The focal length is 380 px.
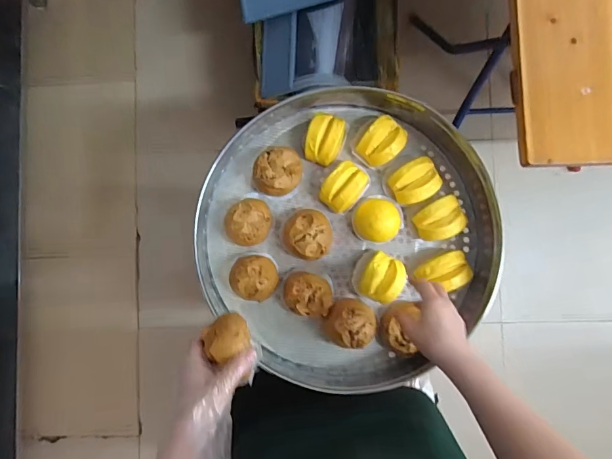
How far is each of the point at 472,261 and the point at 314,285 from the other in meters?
0.30

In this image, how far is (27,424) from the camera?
3.862 ft

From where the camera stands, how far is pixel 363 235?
72.0 centimetres

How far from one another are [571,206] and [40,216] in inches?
78.49

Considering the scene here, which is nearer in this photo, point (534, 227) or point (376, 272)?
point (376, 272)

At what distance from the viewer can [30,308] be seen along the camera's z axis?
1177 millimetres

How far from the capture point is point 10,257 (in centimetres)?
112.4

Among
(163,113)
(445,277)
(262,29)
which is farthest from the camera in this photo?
(163,113)

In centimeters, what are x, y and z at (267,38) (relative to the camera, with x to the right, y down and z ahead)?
(-10.5, -50.3, 100.2)

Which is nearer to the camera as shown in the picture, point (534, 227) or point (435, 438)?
point (435, 438)

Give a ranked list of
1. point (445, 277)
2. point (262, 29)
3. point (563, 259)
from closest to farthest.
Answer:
point (445, 277), point (262, 29), point (563, 259)

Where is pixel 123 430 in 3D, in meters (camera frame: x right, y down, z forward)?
(-0.620, 0.683, 1.240)

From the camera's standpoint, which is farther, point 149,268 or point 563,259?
point 563,259

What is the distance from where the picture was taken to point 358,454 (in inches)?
20.75

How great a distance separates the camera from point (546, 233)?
1.79m

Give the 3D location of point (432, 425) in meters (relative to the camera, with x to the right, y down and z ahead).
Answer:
(0.200, 0.315, 0.640)

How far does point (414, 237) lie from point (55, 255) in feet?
3.77

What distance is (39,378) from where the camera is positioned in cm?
120.2

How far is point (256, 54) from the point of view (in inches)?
40.19

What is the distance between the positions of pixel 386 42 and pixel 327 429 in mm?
926

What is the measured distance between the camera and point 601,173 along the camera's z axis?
1.52 meters

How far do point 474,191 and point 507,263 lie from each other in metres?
1.47

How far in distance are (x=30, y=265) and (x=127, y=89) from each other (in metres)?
0.68
